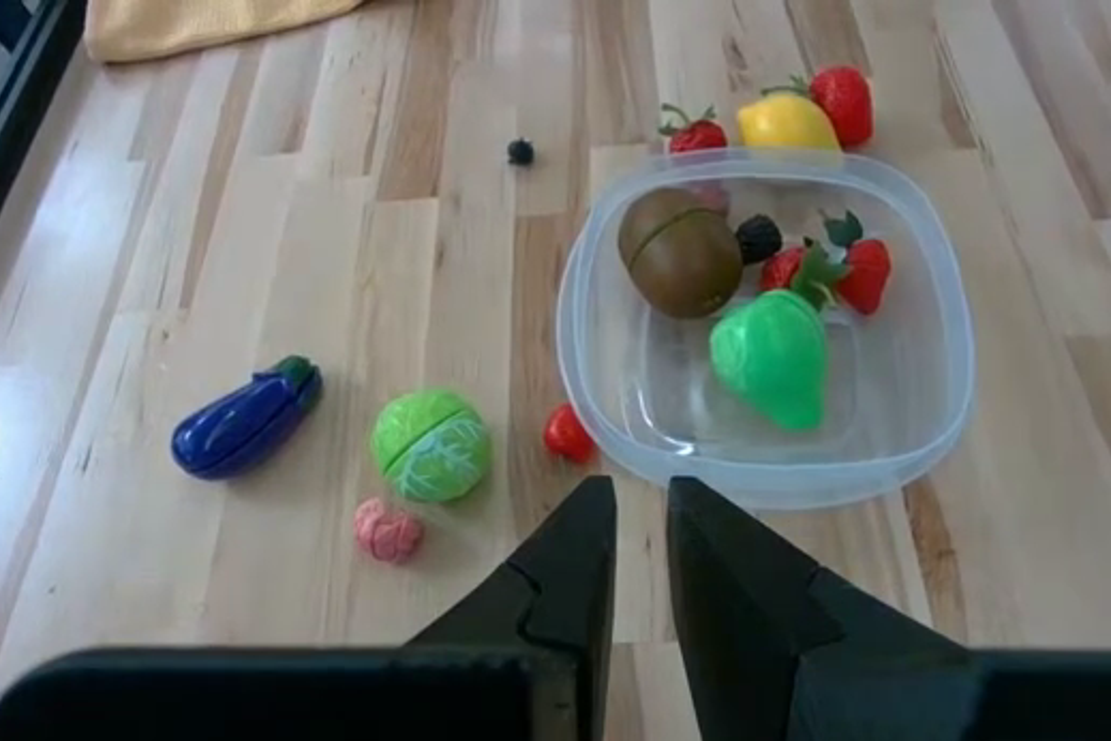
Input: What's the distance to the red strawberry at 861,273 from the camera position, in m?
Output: 0.333 m, roughly.
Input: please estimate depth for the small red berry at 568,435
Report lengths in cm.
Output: 31.4 cm, roughly.
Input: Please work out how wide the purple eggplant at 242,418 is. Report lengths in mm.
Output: Roughly 34 mm.
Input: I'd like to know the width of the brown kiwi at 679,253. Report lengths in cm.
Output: 5.4 cm
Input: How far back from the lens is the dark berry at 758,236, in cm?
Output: It's about 34.7 cm away.
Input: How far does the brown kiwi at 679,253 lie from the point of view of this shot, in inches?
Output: Looks like 12.8 in.
